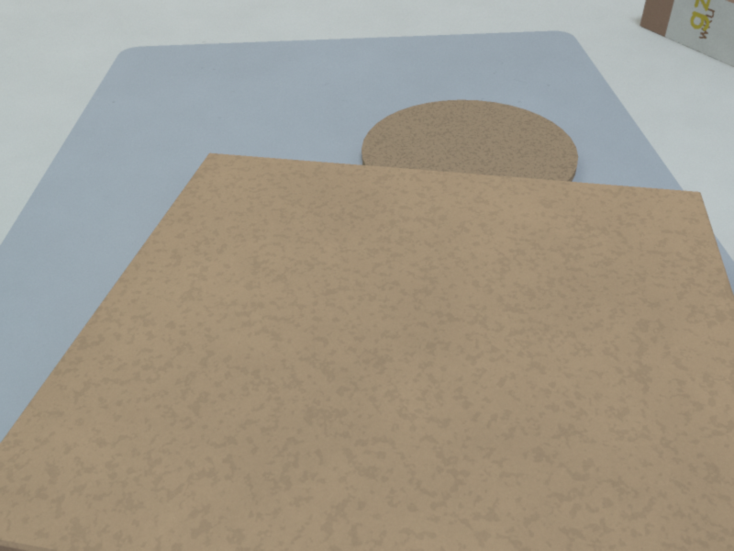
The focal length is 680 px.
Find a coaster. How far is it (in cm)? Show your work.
Pixel: (472, 141)
Endpoints: (370, 128), (573, 144)
Size in the image = sqrt((573 - 370)**2 + (144 - 128)**2) = 204 px
Real size ~ 8.6 cm
Distance = focal length * real size / size in the image = 680 * 8.6 / 204 = 28.7 cm
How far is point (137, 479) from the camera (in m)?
0.145
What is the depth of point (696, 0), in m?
0.353
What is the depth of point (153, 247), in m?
0.207
